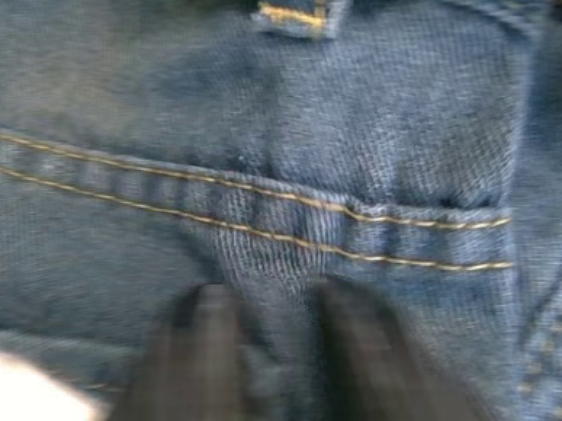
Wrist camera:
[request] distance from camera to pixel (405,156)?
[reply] 10.0cm
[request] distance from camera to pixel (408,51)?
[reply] 10.3cm
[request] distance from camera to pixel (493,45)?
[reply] 10.2cm
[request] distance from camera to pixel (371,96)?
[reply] 10.2cm
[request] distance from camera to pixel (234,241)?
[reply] 10.1cm
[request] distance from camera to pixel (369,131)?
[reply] 10.1cm
